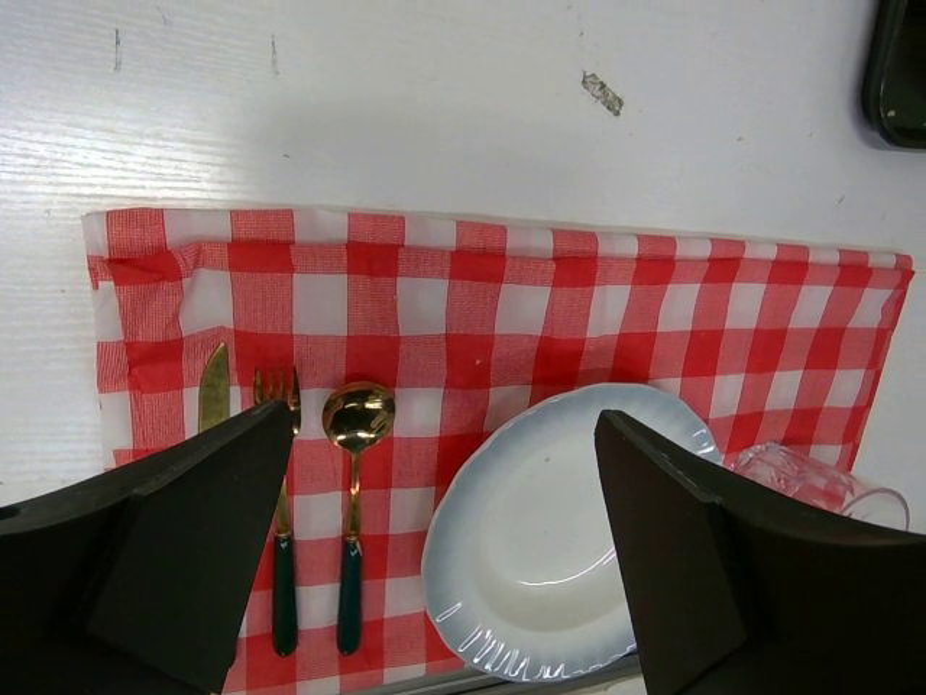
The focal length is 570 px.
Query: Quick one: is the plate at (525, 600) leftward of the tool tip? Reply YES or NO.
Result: NO.
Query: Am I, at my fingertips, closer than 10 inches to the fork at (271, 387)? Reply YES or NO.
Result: YES.
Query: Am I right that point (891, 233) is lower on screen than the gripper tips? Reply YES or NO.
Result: NO.
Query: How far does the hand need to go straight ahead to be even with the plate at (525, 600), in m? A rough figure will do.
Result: The along-axis distance from the fingertips to the plate at (525, 600) works out to 0.03 meters.
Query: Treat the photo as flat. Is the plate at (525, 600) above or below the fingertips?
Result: The plate at (525, 600) appears below the fingertips in the photo.
